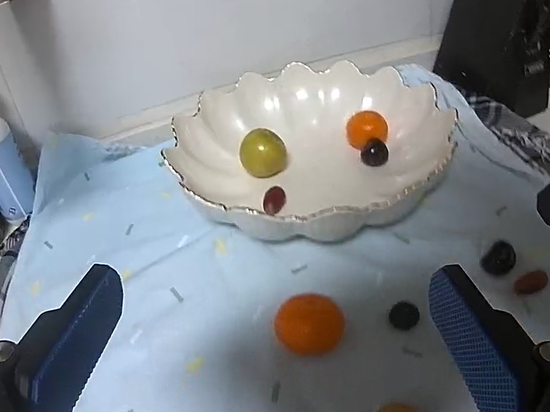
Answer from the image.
* **the green fruit at (263, 152) distance from lens:** 39.9 centimeters.
* **gripper opening for the green fruit at (263, 152):** 4.5 centimeters.
* **depth reading for the dark berry at (373, 155):** 40.1 centimeters.
